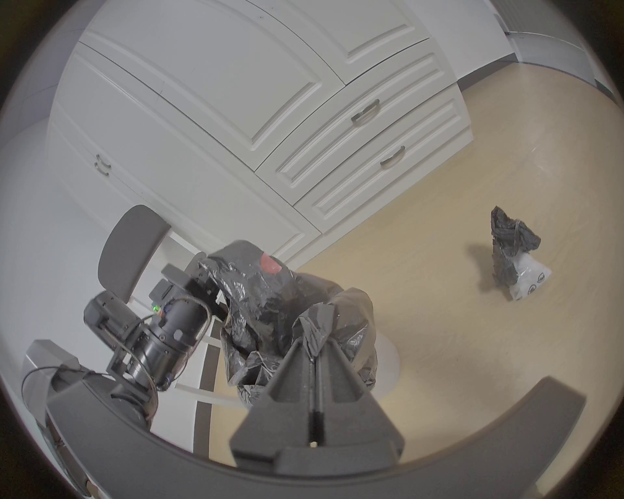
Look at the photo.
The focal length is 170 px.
If you measured from the camera, would point (447, 356) or point (384, 319) be closer?

point (447, 356)

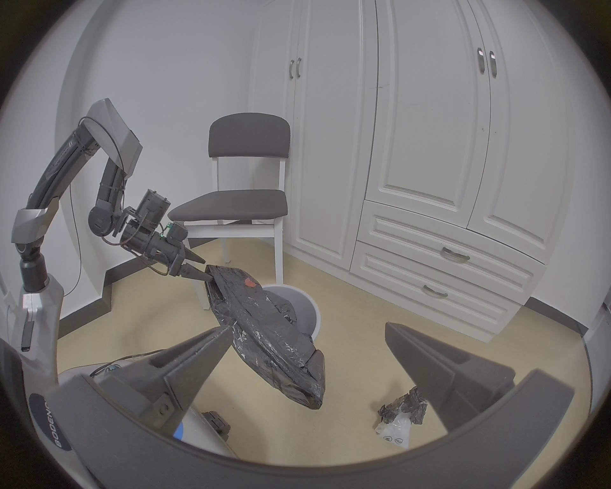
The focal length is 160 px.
If you measured from the camera, would point (429, 156) or point (318, 228) be closer?

point (429, 156)

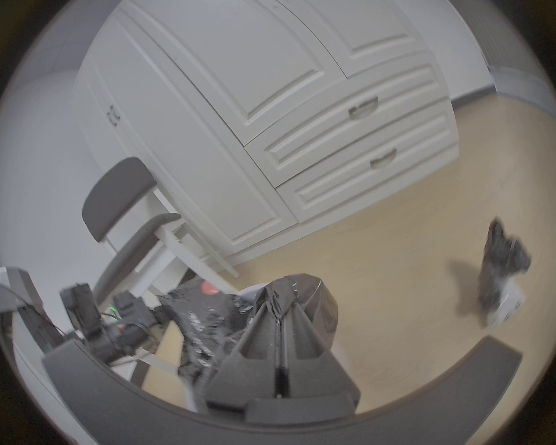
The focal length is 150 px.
If you measured from the camera, would point (354, 226) or point (353, 108) be closer?

point (353, 108)

